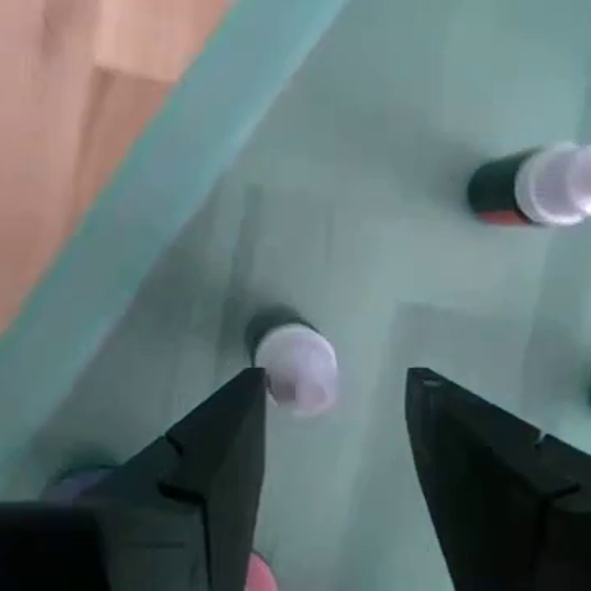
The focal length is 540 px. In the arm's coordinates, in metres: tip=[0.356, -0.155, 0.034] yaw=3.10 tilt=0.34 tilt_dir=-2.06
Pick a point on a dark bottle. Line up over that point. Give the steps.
Dark bottle: pixel (291, 365)
Going straight down, the gripper lands at: (330, 376)
Gap right in the picture ≈ -0.009 m
Gap up in the picture ≈ 0.003 m
Picture right, in the arm's axes = (cos(yaw), sin(yaw)) = (cos(3.10), sin(3.10)) = (-0.999, 0.042)
Picture up, in the arm's axes = (-sin(yaw), cos(yaw)) = (-0.042, -0.999)
Move = gap right · picture right + gap up · picture up = -0.009 · (-0.999, 0.042) + 0.003 · (-0.042, -0.999) = (0.009, -0.003) m
Goal = tip + move = (0.356, -0.155) + (0.009, -0.003) = (0.365, -0.158) m
Distance to move = √(0.009² + (-0.003)²) = 0.009 m
Lined up already (within 0.02 m)? 0.009 < 0.02, so yes
